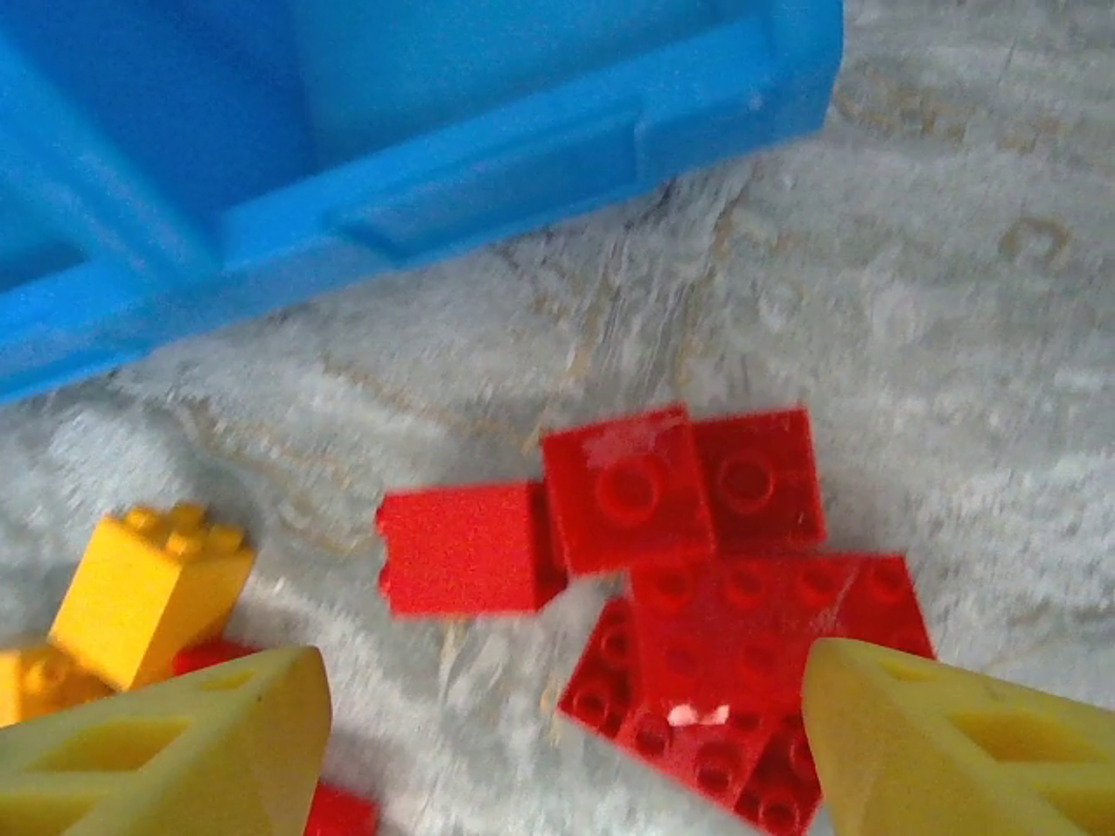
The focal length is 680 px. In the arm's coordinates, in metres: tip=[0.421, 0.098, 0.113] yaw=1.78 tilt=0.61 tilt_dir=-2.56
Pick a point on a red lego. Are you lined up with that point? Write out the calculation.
Red lego: pixel (624, 483)
Spot straight below the gripper: (631, 610)
Error right in the picture ≈ 0.001 m
Error up in the picture ≈ 0.027 m
Picture right, in the arm's axes = (cos(yaw), sin(yaw)) = (cos(1.78), sin(1.78)) = (-0.208, 0.978)
Picture up, in the arm's axes = (-sin(yaw), cos(yaw)) = (-0.978, -0.208)
Move = error right × picture right + error up × picture up = 0.001 × (-0.208, 0.978) + 0.027 × (-0.978, -0.208) = (-0.027, -0.005) m
Target = tip + move = (0.421, 0.098) + (-0.027, -0.005) = (0.394, 0.093) m
Distance to move = √((-0.027)² + (-0.005)²) = 0.027 m
Lined up (within 0.02 m)? 0.027 ≥ 0.02, so no
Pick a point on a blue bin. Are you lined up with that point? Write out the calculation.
Blue bin: pixel (218, 161)
Spot straight below the gripper: (631, 610)
Error right in the picture ≈ -0.095 m
Error up in the picture ≈ 0.109 m
Picture right, in the arm's axes = (cos(yaw), sin(yaw)) = (cos(1.78), sin(1.78)) = (-0.208, 0.978)
Picture up, in the arm's axes = (-sin(yaw), cos(yaw)) = (-0.978, -0.208)
Move = error right × picture right + error up × picture up = -0.095 × (-0.208, 0.978) + 0.109 × (-0.978, -0.208) = (-0.087, -0.116) m
Target = tip + move = (0.421, 0.098) + (-0.087, -0.116) = (0.334, -0.018) m
Distance to move = √((-0.087)² + (-0.116)²) = 0.145 m
Lined up (within 0.02 m)? 0.145 ≥ 0.02, so no
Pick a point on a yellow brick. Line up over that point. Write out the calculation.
Yellow brick: pixel (161, 579)
Spot straight below the gripper: (631, 610)
Error right in the picture ≈ -0.131 m
Error up in the picture ≈ 0.005 m
Picture right, in the arm's axes = (cos(yaw), sin(yaw)) = (cos(1.78), sin(1.78)) = (-0.208, 0.978)
Picture up, in the arm's axes = (-sin(yaw), cos(yaw)) = (-0.978, -0.208)
Move = error right × picture right + error up × picture up = -0.131 × (-0.208, 0.978) + 0.005 × (-0.978, -0.208) = (0.022, -0.129) m
Target = tip + move = (0.421, 0.098) + (0.022, -0.129) = (0.443, -0.031) m
Distance to move = √(0.022² + (-0.129)²) = 0.131 m
Lined up before moving (within 0.02 m)? 0.131 ≥ 0.02, so no
